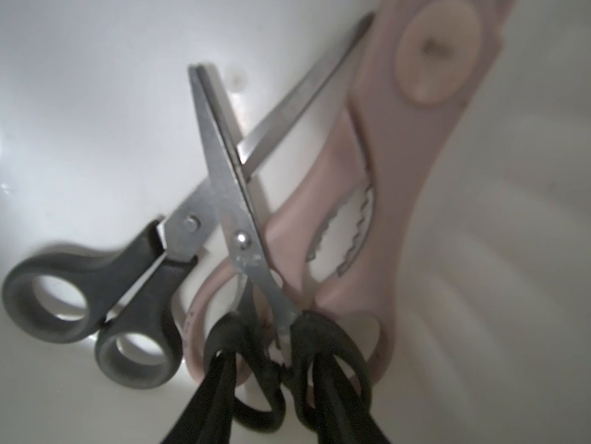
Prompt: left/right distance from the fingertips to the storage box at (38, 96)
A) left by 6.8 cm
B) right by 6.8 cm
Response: A) left by 6.8 cm

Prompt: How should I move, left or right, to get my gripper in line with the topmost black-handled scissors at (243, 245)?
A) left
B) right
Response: A) left

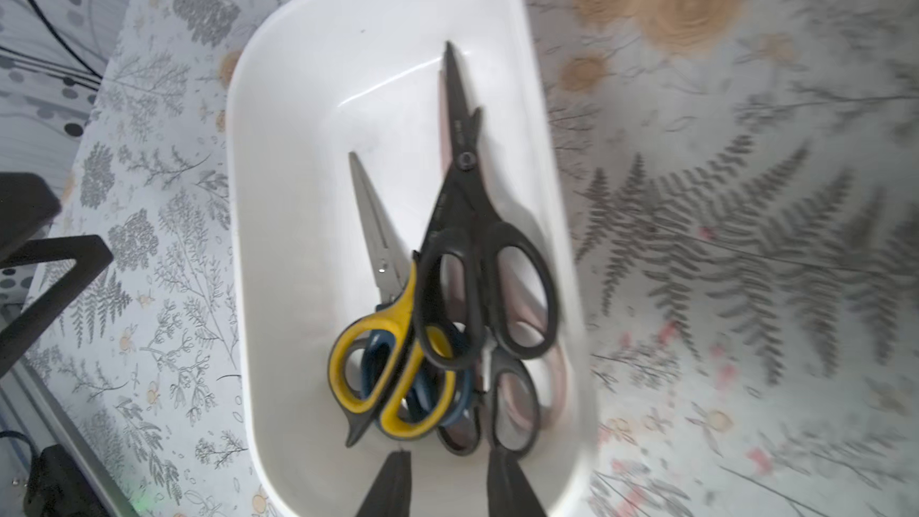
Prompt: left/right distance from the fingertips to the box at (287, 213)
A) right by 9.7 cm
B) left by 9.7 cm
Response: B) left by 9.7 cm

